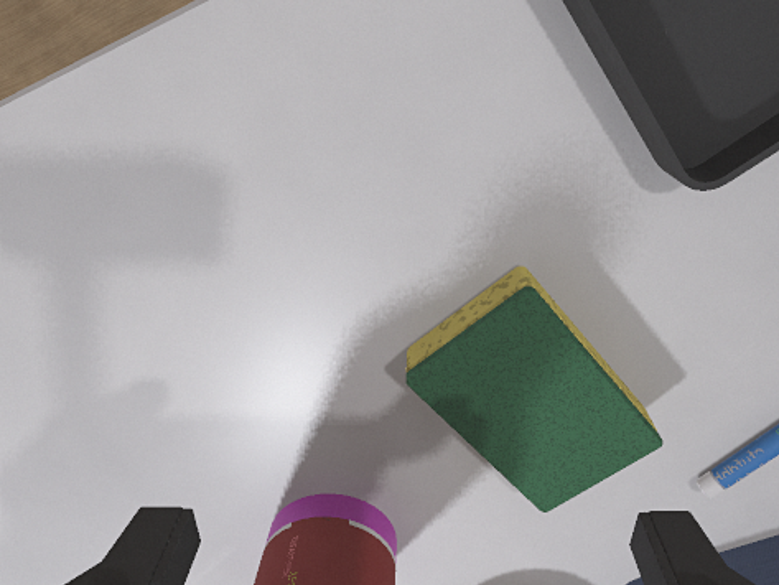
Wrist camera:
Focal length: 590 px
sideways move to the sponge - Right by 4 cm.
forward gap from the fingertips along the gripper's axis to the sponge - 10 cm.
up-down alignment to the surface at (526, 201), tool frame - Up by 3 cm.
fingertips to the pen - 21 cm.
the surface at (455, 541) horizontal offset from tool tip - Right by 2 cm.
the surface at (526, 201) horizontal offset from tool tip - Right by 4 cm.
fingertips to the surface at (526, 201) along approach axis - 13 cm.
